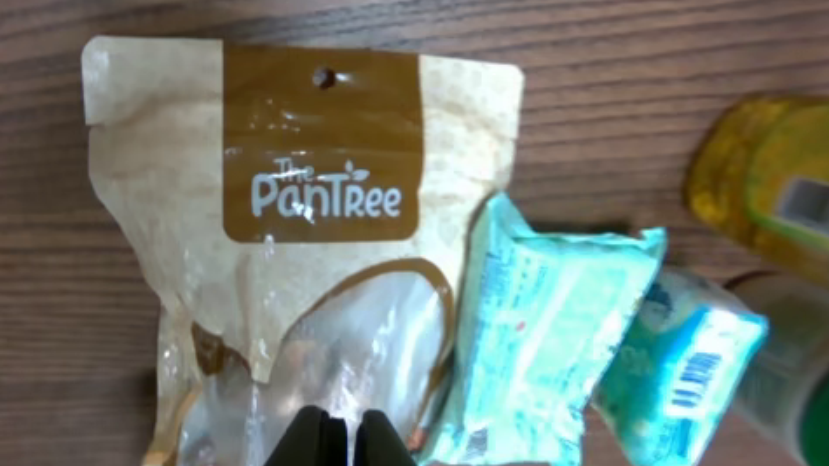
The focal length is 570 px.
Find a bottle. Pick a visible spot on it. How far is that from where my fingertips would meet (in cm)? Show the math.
Where the fingertips would meet: at (337, 435), depth ≈ 9.5 cm
Bottle: at (793, 178), depth ≈ 19.9 cm
Forward = object depth - fingertip depth = 19.9 - 9.5 = 10.4 cm
Right of the fingertips ≈ 16.1 cm
Down from the fingertips ≈ -5.4 cm
Distance = √(forward² + right² + down²) = √(10.4² + 16.1² + (-5.4)²) = 19.9 cm
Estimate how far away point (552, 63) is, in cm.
21.6
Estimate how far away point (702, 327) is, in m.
0.205
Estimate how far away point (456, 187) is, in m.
0.207
